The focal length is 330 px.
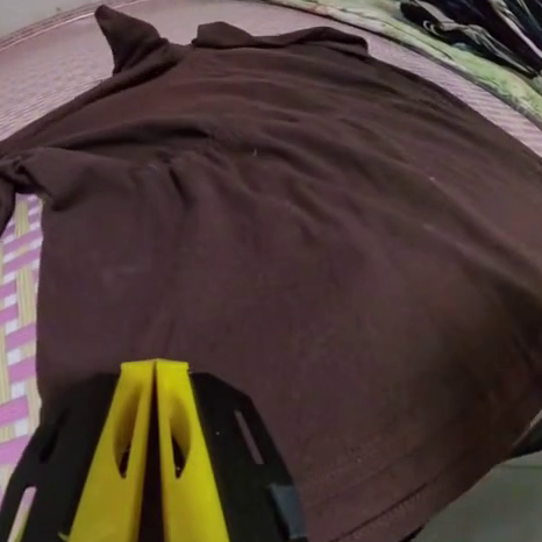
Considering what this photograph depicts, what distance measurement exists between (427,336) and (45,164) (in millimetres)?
327

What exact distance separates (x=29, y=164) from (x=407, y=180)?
0.333m

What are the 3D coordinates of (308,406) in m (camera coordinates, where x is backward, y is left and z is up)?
(-0.157, -0.021, -0.066)

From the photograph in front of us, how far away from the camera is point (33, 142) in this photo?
318 mm

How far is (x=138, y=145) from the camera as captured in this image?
298 millimetres

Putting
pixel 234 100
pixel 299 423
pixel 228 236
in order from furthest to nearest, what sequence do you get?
pixel 234 100
pixel 228 236
pixel 299 423

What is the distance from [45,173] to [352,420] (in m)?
0.302

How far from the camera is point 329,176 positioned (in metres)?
0.278

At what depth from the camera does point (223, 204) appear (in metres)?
0.241

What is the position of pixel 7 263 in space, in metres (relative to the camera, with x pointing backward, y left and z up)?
(-0.204, 0.202, 0.019)

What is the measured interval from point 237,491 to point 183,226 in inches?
7.50

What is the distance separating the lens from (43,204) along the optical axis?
0.242m

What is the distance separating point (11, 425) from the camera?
0.128 m

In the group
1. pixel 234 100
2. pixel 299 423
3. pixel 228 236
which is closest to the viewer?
pixel 299 423

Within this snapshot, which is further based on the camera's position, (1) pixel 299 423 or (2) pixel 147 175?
(2) pixel 147 175

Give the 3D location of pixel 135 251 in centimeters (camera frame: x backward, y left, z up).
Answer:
(-21.1, 9.0, 1.6)

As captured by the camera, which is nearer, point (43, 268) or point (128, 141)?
point (43, 268)

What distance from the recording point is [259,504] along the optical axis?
63 millimetres

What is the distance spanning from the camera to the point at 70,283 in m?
0.188

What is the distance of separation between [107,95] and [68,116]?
0.067 m

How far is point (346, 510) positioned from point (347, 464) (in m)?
0.022

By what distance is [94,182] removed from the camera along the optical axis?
0.248m
